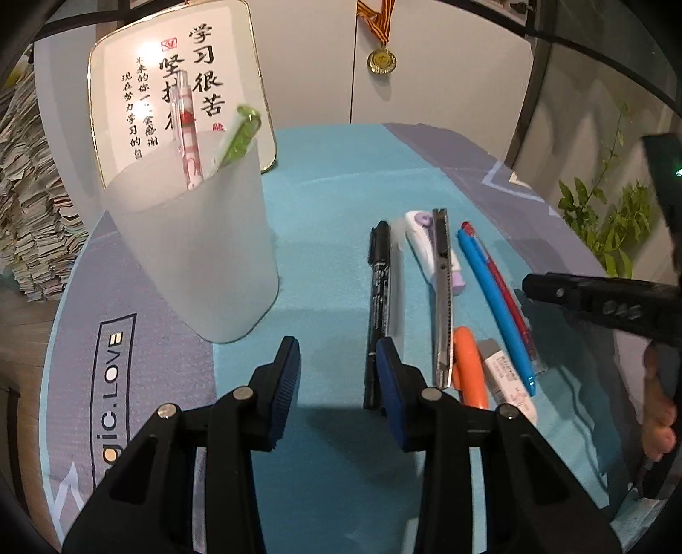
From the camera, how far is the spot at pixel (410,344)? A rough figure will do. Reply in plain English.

The range from the camera to the spot at pixel (410,344) is 14 cm.

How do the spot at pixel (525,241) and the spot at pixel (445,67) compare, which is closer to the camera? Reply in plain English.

Weighing the spot at pixel (525,241) against the spot at pixel (445,67) for camera distance, the nearer is the spot at pixel (525,241).

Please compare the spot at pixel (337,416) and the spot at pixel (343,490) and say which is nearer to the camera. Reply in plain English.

Between the spot at pixel (337,416) and the spot at pixel (343,490), the one that comes first in depth is the spot at pixel (343,490).

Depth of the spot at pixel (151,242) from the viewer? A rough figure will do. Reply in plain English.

The spot at pixel (151,242) sits 7 cm from the camera.

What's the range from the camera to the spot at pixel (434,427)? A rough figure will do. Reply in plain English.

Judging by eye, the spot at pixel (434,427) is 6 cm from the camera.

